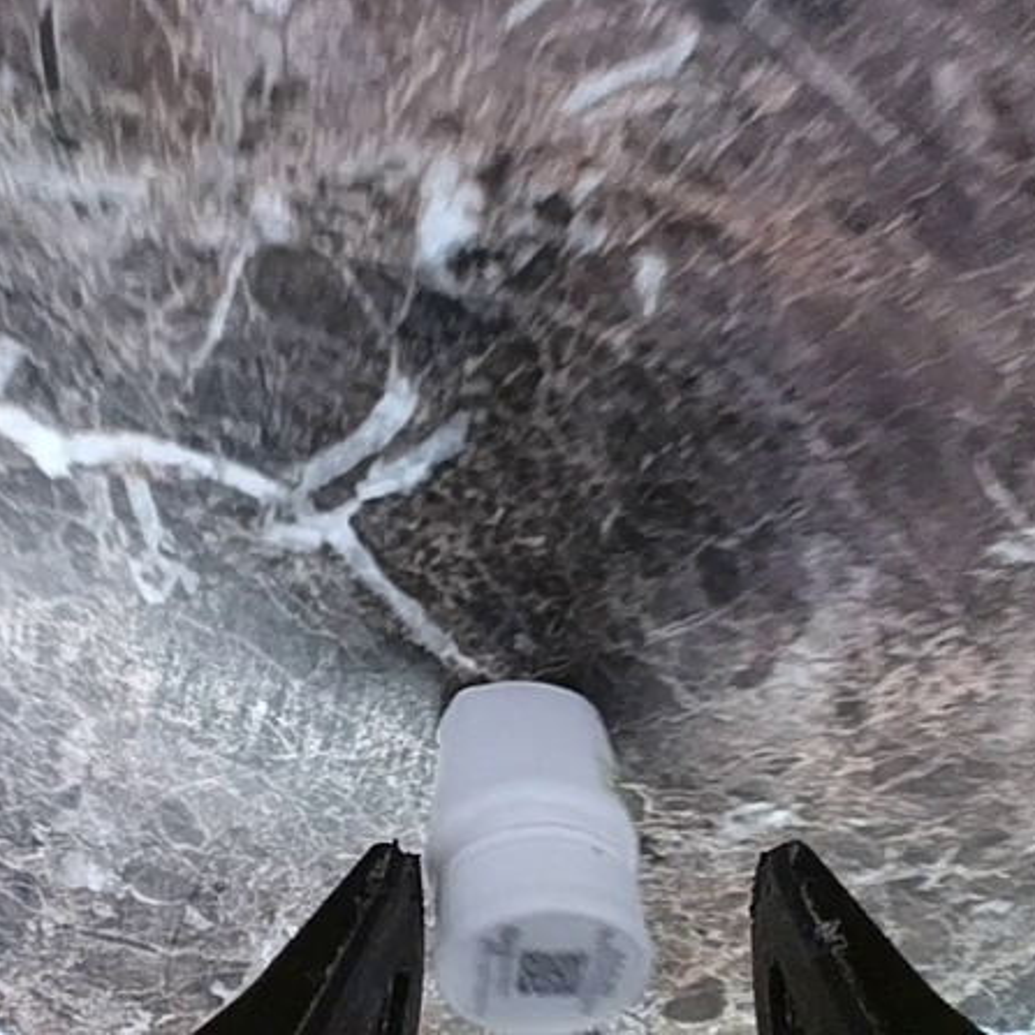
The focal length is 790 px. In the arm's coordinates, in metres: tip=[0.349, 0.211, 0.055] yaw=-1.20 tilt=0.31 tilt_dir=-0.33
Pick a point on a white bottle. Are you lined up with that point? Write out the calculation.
White bottle: pixel (542, 952)
Going straight down, the gripper lands at: (587, 883)
Offset right in the picture ~ -0.008 m
Offset up in the picture ~ 0.003 m
Picture right, in the arm's axes = (cos(yaw), sin(yaw)) = (cos(-1.20), sin(-1.20)) = (0.362, -0.932)
Picture up, in the arm's axes = (-sin(yaw), cos(yaw)) = (0.932, 0.362)
Move = offset right * picture right + offset up * picture up = -0.008 * (0.362, -0.932) + 0.003 * (0.932, 0.362) = (0.000, 0.009) m
Target = tip + move = (0.349, 0.211) + (0.000, 0.009) = (0.349, 0.220) m
Length of the move = sqrt(0.000**2 + 0.009**2) = 0.009 m
Lined up (within 0.02 m)? 0.009 < 0.02, so yes
